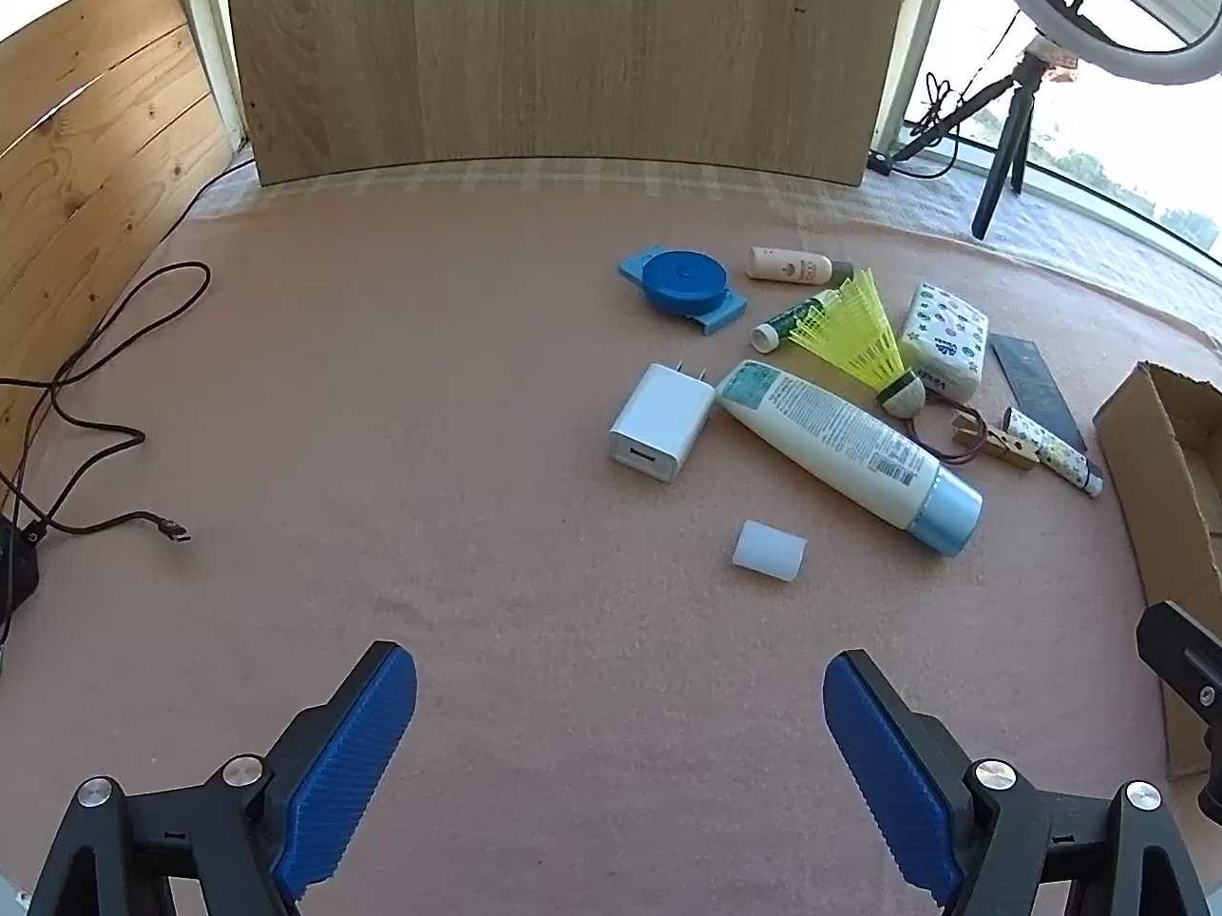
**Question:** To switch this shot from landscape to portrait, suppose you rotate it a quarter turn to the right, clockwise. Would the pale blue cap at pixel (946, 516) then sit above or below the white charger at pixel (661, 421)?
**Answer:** Below

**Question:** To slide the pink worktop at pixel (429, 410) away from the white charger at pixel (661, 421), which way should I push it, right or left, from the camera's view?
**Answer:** Left

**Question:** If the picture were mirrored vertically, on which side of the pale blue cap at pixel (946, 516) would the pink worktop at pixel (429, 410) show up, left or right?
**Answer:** Left

